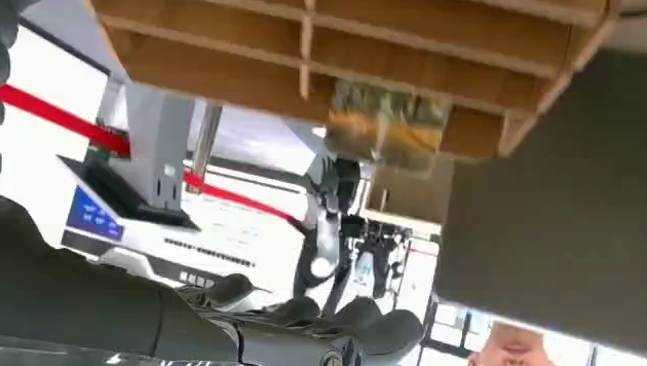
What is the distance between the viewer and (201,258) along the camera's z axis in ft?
25.348

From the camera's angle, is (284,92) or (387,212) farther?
(387,212)

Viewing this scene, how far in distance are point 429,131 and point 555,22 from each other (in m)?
0.064

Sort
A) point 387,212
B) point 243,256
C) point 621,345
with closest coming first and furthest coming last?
1. point 621,345
2. point 387,212
3. point 243,256

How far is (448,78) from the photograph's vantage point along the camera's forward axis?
193mm

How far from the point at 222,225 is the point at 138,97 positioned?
6463mm

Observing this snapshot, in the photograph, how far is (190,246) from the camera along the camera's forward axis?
780.2 cm

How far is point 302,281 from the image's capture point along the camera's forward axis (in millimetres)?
1973

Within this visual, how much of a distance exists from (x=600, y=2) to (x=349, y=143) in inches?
4.28

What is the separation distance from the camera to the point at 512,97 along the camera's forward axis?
19.1 centimetres

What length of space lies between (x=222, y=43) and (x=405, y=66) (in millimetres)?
81

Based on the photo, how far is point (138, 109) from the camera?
1.399 metres

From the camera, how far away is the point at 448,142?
21.7 cm

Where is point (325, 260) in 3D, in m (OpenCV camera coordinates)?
(0.004, 0.335, 1.913)

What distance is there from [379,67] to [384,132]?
1.23 inches

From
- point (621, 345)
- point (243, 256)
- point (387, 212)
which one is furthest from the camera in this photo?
point (243, 256)

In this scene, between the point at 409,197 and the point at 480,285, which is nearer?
the point at 480,285

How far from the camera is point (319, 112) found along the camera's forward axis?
0.219 meters

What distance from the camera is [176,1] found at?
20.3 centimetres

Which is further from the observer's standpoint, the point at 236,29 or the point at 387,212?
the point at 387,212

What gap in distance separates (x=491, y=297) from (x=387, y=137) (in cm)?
8.7

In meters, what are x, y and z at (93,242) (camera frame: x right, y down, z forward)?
(-4.334, 1.114, 8.125)

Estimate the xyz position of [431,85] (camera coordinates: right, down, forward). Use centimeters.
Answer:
(4.5, -4.1, 19.1)
